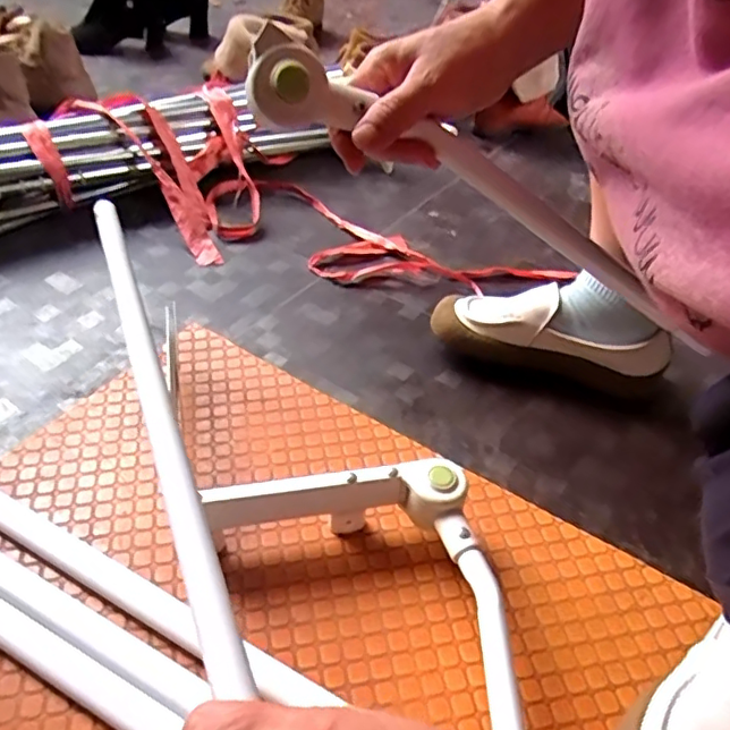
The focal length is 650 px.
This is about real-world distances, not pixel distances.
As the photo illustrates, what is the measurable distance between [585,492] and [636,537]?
5.5 centimetres

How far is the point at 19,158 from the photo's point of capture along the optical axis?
0.787 m

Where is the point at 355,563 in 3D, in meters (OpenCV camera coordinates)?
(-0.008, 0.157, 0.511)

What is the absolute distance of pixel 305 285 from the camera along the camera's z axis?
77.5 centimetres

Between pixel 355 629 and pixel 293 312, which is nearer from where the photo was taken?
pixel 355 629

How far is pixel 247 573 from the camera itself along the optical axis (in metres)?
0.502

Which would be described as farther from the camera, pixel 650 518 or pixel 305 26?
pixel 305 26

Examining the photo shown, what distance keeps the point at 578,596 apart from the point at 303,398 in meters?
0.303

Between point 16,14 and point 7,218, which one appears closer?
point 7,218

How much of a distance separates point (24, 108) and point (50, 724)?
2.825ft

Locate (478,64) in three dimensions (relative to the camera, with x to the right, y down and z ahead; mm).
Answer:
(68, -179, 384)

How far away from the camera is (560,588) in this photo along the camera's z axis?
0.506 m

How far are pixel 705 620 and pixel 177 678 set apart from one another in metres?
0.390

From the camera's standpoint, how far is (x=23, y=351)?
0.661 meters

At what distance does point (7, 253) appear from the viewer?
30.88 inches

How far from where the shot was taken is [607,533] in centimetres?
54.8

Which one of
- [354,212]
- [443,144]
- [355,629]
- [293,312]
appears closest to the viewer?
[443,144]

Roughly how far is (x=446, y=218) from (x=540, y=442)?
1.359 feet

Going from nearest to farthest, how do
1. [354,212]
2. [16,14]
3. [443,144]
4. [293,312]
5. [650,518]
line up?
[443,144], [650,518], [293,312], [354,212], [16,14]

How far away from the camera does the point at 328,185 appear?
97.5cm

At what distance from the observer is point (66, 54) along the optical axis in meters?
0.977

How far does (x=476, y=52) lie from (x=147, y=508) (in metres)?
0.422

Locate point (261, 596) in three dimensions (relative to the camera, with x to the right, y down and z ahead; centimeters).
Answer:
(-7.8, 17.4, 48.7)
